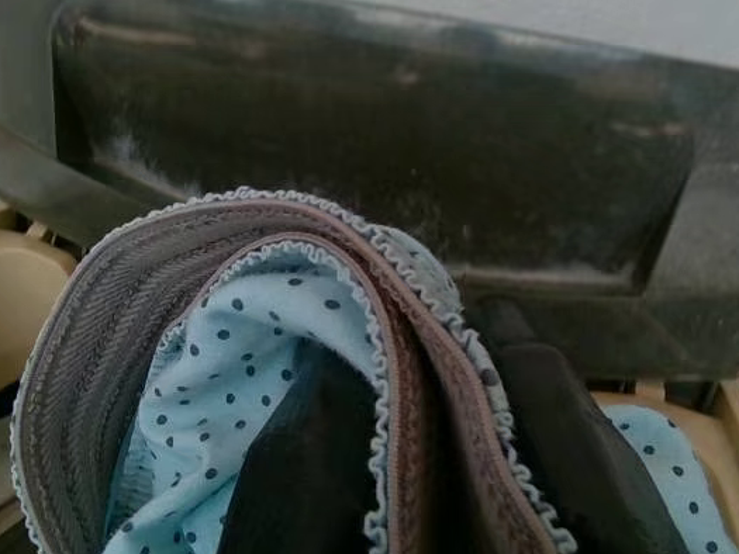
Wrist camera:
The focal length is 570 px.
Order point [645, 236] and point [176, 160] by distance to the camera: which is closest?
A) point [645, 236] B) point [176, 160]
A
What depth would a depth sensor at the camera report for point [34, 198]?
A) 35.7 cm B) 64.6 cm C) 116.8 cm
A
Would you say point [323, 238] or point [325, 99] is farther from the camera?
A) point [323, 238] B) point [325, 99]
B
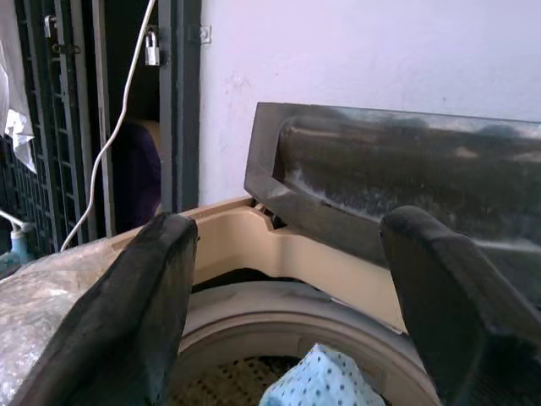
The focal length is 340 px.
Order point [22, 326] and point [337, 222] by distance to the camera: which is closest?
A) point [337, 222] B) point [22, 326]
B
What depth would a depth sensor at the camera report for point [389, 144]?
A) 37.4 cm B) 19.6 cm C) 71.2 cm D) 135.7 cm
A
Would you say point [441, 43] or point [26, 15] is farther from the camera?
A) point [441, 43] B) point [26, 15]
B
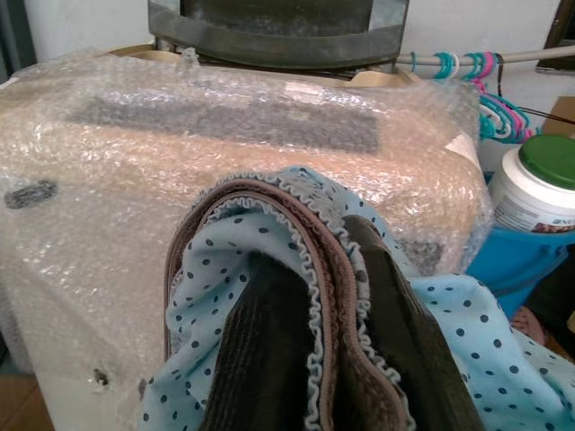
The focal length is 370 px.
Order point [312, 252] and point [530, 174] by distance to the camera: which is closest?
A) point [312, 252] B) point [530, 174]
A
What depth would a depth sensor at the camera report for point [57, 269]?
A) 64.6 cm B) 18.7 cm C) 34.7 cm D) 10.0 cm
C
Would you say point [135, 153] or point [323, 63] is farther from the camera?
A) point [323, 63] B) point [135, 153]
A
